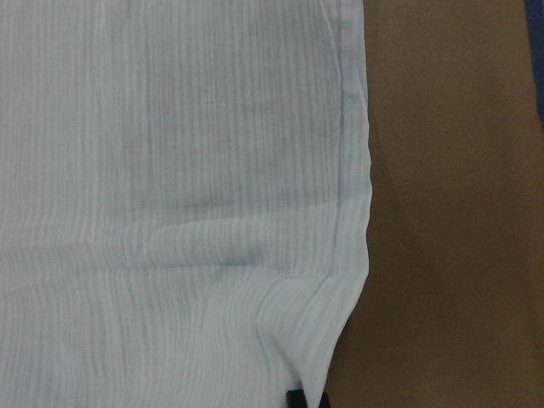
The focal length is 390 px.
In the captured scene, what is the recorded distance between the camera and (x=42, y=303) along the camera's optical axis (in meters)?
0.238

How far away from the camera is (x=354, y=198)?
8.80 inches

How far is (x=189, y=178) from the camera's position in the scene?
0.235 meters

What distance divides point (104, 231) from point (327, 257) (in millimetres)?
133

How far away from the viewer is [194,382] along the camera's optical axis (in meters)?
0.214

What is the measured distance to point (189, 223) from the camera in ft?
0.764

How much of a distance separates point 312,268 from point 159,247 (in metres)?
0.091

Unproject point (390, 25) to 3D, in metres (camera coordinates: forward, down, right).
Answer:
(0.230, -0.104, 0.069)

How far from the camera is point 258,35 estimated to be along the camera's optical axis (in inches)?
9.32

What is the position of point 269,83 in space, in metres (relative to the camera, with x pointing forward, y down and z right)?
(0.233, -0.071, -0.002)

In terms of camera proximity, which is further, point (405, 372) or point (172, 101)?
point (172, 101)

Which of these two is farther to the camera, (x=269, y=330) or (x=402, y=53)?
(x=402, y=53)

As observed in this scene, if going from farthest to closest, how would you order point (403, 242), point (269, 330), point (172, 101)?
point (172, 101)
point (403, 242)
point (269, 330)

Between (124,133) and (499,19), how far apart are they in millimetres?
229

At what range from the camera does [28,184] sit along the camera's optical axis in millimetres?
244

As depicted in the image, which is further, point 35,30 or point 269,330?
point 35,30

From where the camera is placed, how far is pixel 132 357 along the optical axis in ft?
0.754

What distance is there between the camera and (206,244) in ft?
0.757

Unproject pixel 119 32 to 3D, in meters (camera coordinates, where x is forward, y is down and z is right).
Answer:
(0.250, -0.108, -0.098)

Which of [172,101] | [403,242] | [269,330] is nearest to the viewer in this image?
[269,330]

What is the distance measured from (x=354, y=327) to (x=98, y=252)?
156mm

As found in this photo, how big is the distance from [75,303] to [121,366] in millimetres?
47

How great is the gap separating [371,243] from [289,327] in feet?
0.223
